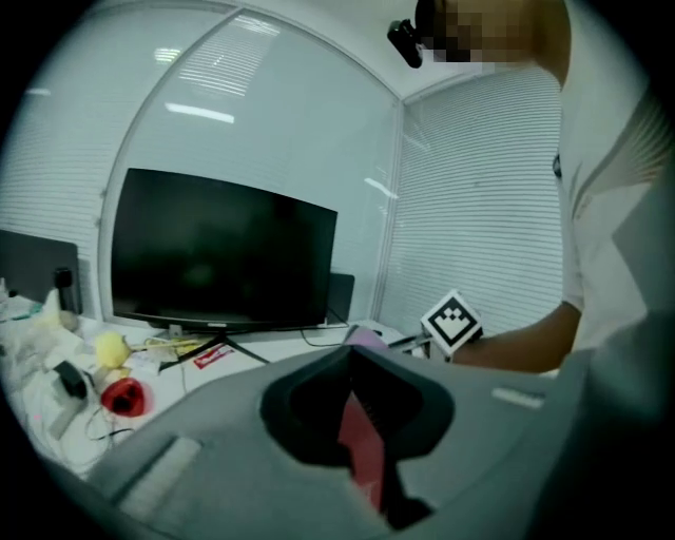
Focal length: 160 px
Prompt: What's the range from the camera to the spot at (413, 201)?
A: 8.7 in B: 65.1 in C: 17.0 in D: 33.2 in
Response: D

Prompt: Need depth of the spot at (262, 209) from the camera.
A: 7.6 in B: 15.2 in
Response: B

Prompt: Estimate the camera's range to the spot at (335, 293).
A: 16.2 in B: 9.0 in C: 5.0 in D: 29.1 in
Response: D

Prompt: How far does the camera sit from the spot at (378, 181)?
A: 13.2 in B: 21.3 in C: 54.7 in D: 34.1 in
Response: D

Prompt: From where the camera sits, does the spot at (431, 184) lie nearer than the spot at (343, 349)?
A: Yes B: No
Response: B

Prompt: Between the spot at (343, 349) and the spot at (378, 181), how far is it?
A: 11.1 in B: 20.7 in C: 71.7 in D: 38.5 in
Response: D

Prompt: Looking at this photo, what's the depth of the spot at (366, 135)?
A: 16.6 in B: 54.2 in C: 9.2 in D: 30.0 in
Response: D

